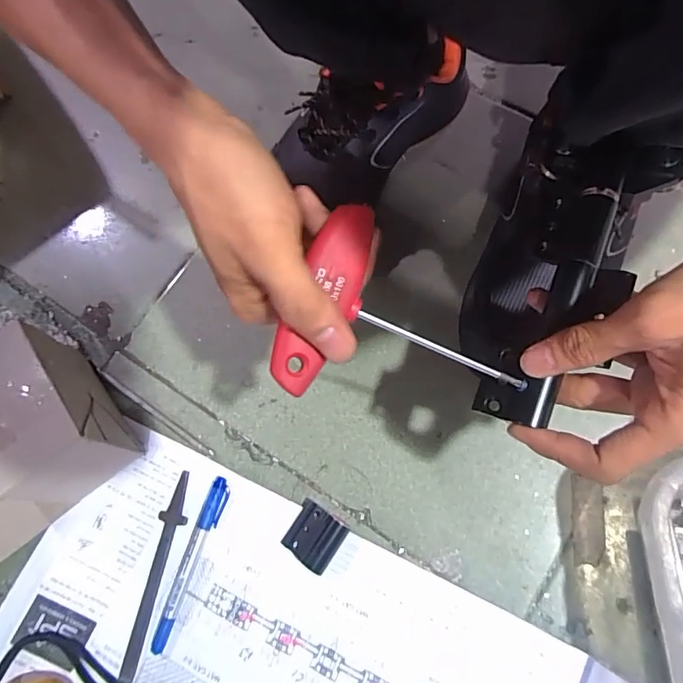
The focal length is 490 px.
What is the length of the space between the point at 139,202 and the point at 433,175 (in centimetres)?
28.4

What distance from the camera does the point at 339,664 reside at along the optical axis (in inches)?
13.51

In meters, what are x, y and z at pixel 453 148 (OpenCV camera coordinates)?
(0.108, -0.186, 0.473)

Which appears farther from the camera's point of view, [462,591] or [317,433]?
[317,433]

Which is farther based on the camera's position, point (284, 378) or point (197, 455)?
point (197, 455)

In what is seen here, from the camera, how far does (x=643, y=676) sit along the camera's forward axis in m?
0.328

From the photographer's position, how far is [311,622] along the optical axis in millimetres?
353

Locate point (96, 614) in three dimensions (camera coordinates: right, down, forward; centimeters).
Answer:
(-18.6, 20.7, 36.9)

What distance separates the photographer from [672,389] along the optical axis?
0.211 meters

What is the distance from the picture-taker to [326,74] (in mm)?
387

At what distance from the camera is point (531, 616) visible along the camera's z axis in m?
0.348

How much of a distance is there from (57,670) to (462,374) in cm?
37.7

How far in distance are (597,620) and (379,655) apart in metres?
0.157

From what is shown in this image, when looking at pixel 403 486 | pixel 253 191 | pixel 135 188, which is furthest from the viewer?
pixel 135 188

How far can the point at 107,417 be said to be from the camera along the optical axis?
1.226ft

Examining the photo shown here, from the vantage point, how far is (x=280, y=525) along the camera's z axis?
0.378m

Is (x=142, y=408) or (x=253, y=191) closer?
(x=253, y=191)

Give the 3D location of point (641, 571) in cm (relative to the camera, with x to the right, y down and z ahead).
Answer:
(21.8, 16.7, 34.8)

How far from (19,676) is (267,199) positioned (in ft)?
1.294

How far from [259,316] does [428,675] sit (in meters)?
0.282

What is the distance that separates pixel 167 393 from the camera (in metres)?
0.423

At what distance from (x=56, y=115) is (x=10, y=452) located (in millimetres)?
385

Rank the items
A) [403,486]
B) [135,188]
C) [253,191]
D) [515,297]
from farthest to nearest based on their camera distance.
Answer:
[135,188] → [403,486] → [515,297] → [253,191]
